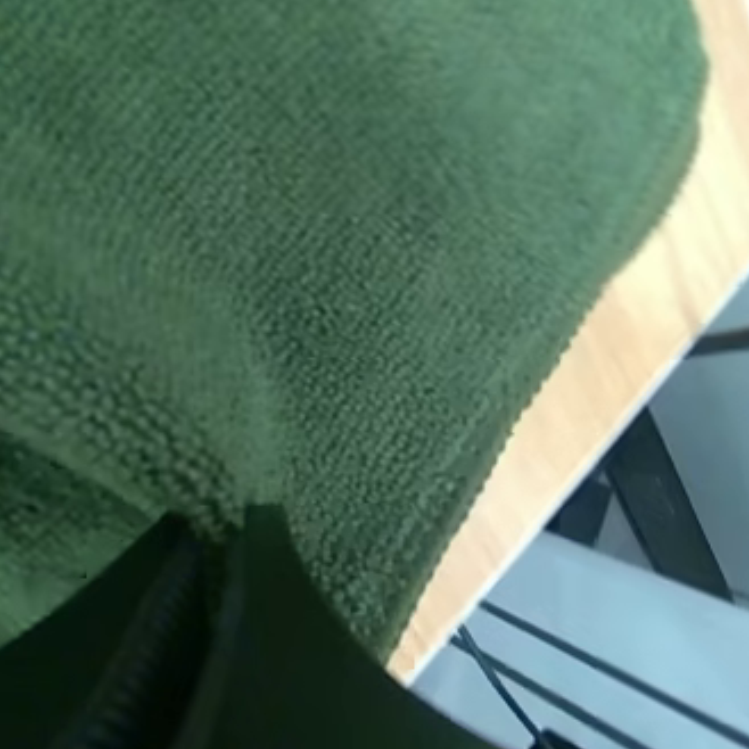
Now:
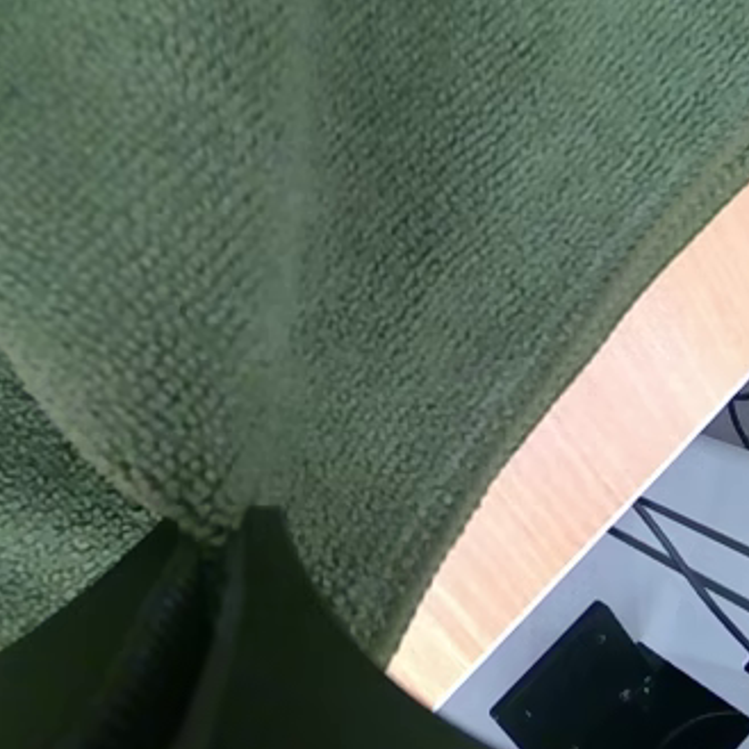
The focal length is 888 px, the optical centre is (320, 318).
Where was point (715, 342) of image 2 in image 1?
[534, 459]
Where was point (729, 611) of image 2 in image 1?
[515, 692]
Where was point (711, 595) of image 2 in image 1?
[498, 676]
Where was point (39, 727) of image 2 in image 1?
on the gripper
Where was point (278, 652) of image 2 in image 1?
on the gripper
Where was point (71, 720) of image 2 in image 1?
on the gripper
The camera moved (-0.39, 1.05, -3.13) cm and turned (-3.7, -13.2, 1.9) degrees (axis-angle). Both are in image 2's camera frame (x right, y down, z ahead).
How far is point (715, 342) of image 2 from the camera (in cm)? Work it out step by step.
In image 1: (534, 459)
Lens distortion: small
With the camera's turn undone = (534, 459) rotated by (3.7, 13.2, -1.9) degrees = (769, 399)
Disparity in y = 399 - 342 = 57 px
Pixels from centre = 399 - 318 = 81 px
Depth = (focal length * move down - pixels from centre * move ahead) / disparity = (888 * 1.05 - 81 * (-3.13)) / 57 = (932.4 - (-253.53)) / 57 = 1185.93 / 57 = 20.8 cm
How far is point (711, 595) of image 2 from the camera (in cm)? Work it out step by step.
In image 1: (498, 676)
Lens distortion: small
With the camera's turn undone = (498, 676) rotated by (3.7, 13.2, -1.9) degrees = (730, 626)
Disparity in y = 626 - 595 = 31 px
Pixels from centre = 626 - 318 = 308 px
Depth = (focal length * move down - pixels from centre * move ahead) / disparity = (888 * 1.05 - 308 * (-3.13)) / 31 = (932.4 - (-964.04)) / 31 = 1896.44 / 31 = 61.2 cm
